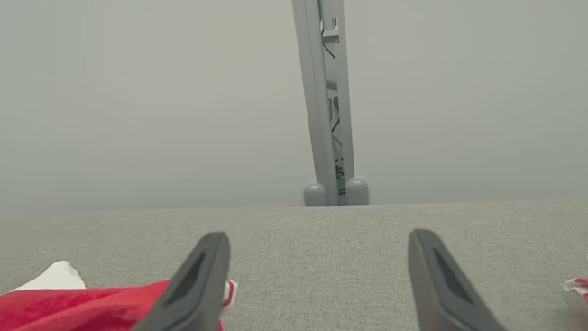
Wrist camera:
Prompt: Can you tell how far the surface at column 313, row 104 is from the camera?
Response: ~71.3 cm

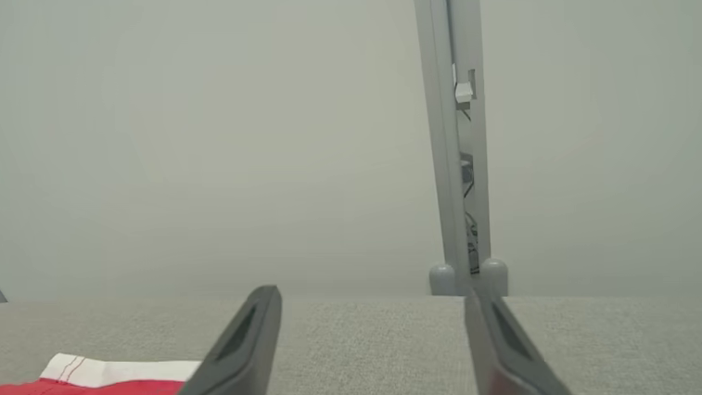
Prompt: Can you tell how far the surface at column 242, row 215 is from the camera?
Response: ~72.9 cm

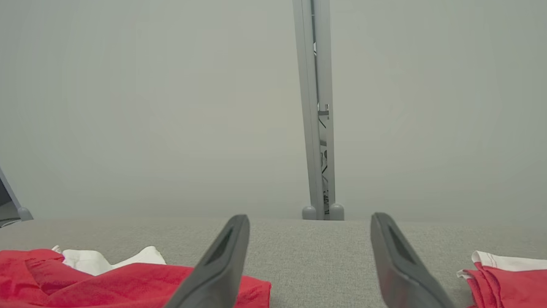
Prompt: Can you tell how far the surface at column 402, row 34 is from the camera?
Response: ~62.5 cm

